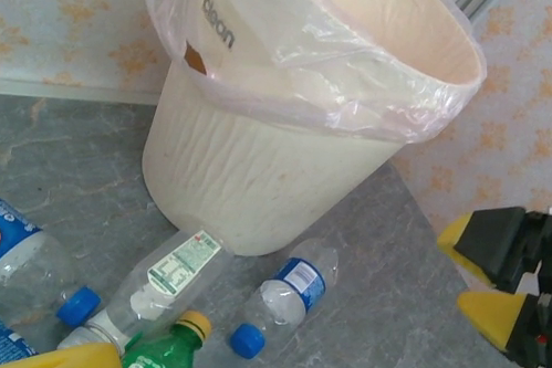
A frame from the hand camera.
Would telling the robot to swing its gripper rightward in the camera frame send it away from it or toward it, with respect to the green bottle at (157, 367)?
[A] toward it [B] away from it

B

When adding a border on one side to centre the green bottle at (157, 367), which side gets the border, left or right?
[A] right [B] left

B

